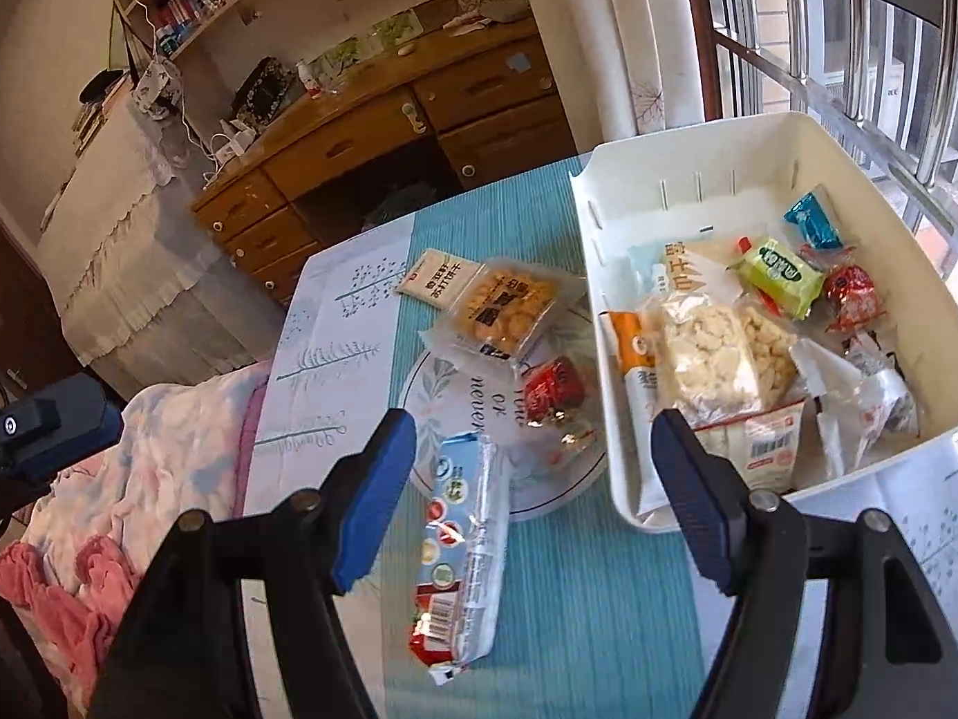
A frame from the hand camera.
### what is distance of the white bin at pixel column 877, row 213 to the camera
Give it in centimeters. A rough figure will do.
Relative to the camera, the white bin at pixel column 877, row 213 sits at a depth of 24 centimeters.

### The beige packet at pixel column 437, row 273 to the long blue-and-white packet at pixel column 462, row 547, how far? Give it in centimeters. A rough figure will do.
The distance of the beige packet at pixel column 437, row 273 from the long blue-and-white packet at pixel column 462, row 547 is about 29 centimeters.

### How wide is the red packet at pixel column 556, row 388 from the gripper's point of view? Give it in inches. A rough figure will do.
The width across the red packet at pixel column 556, row 388 works out to 2 inches.

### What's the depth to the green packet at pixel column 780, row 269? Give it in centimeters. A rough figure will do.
The camera is separated from the green packet at pixel column 780, row 269 by 27 centimeters.

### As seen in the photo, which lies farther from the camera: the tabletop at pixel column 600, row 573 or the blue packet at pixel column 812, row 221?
Of the tabletop at pixel column 600, row 573 and the blue packet at pixel column 812, row 221, the more remote from the camera is the blue packet.

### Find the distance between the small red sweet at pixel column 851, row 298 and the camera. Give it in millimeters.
The distance between the lens and the small red sweet at pixel column 851, row 298 is 240 millimeters.

